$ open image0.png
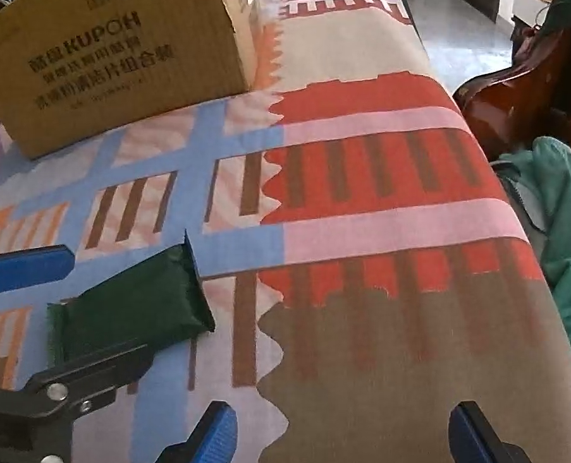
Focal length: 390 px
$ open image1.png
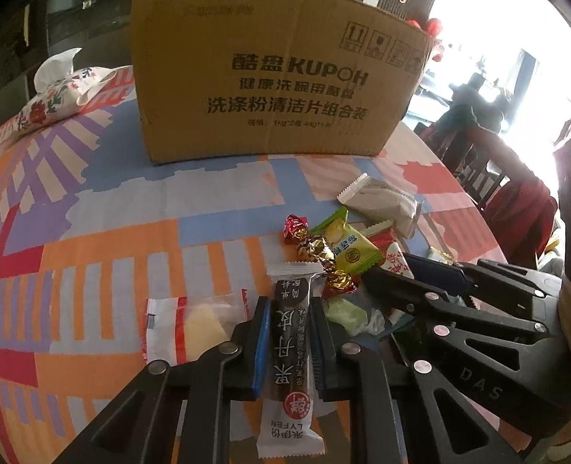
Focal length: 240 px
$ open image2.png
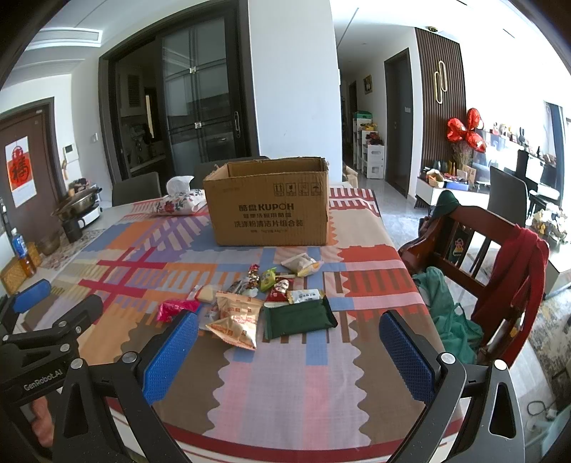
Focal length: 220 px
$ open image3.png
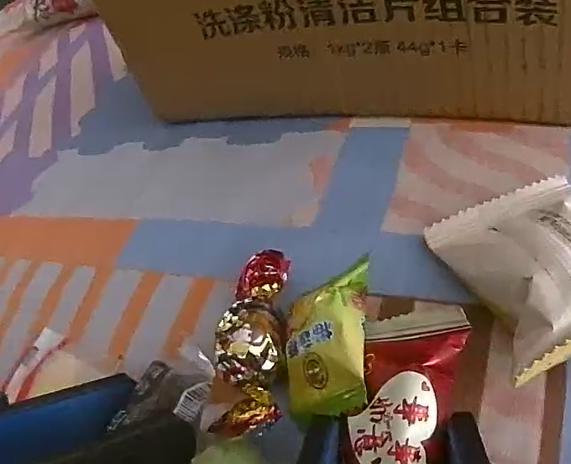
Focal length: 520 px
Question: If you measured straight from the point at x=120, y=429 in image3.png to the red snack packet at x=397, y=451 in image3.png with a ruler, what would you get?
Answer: about 2.7 inches

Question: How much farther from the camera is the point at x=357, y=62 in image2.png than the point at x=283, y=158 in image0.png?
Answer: 112.0 inches

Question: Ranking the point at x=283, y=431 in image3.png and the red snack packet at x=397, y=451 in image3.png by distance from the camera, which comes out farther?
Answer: the point at x=283, y=431 in image3.png

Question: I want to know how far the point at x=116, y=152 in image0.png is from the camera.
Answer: about 10.9 inches

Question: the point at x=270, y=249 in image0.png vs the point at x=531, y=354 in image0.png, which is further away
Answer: the point at x=270, y=249 in image0.png

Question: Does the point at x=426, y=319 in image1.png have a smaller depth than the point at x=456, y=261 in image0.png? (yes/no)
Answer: yes

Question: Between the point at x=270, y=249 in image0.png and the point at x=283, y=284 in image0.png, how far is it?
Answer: about 0.8 inches

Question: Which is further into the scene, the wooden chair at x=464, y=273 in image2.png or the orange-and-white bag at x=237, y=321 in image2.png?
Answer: the wooden chair

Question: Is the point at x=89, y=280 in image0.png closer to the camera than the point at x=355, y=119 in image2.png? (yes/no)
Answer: yes

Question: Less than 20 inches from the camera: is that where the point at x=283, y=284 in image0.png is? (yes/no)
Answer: yes

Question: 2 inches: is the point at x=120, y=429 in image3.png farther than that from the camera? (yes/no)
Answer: yes

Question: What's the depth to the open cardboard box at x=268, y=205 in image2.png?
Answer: about 15.4 inches

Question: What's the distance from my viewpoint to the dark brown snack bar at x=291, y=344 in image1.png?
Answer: about 4.0 inches

